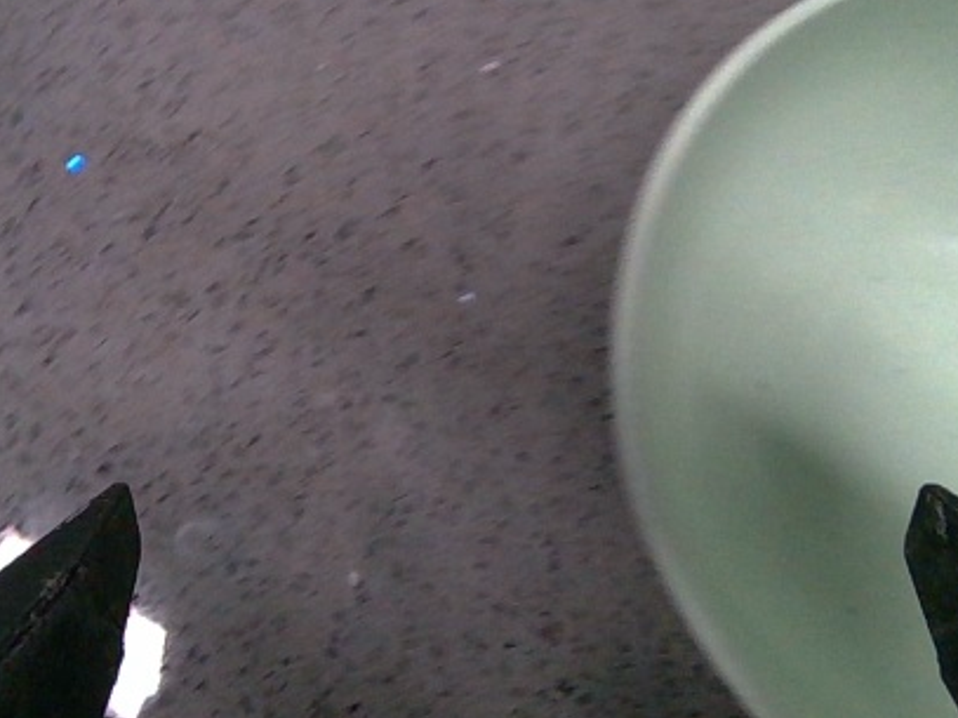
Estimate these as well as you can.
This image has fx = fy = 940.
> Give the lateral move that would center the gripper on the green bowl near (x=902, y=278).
Right: 84 mm.
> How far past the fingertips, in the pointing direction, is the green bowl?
84 mm.
